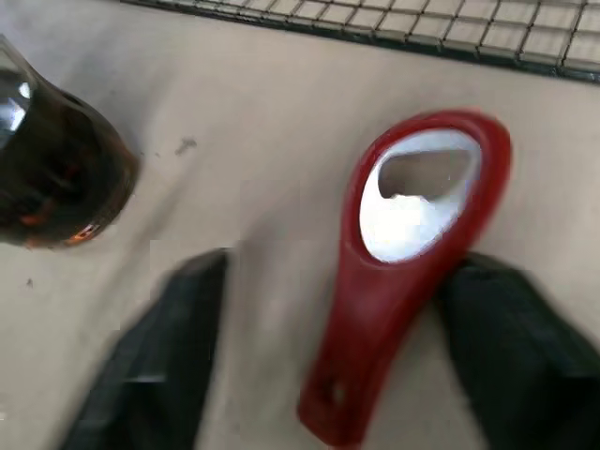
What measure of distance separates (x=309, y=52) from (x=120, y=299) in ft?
0.371

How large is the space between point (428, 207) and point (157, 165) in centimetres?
10.0

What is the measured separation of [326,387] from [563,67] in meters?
0.120

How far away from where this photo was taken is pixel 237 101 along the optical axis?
0.141 metres

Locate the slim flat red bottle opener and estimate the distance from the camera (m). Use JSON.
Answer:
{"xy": [404, 253], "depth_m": 0.085}

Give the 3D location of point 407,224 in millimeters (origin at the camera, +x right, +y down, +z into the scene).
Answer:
(27, 0, 89)

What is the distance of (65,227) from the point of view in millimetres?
120

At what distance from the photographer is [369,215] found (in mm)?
95

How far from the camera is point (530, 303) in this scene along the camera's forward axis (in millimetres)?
67

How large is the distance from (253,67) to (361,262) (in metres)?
0.098

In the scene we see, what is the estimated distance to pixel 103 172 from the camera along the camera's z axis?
0.401ft

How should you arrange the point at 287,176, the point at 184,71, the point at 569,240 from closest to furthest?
1. the point at 569,240
2. the point at 287,176
3. the point at 184,71

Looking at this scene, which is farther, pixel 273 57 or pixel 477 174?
pixel 273 57

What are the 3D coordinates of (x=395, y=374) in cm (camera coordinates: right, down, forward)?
(2.4, 3.6, 8.8)

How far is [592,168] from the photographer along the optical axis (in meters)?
0.096

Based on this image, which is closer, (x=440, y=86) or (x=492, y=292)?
(x=492, y=292)

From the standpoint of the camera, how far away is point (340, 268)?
0.093 m

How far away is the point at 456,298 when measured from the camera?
3.13 inches
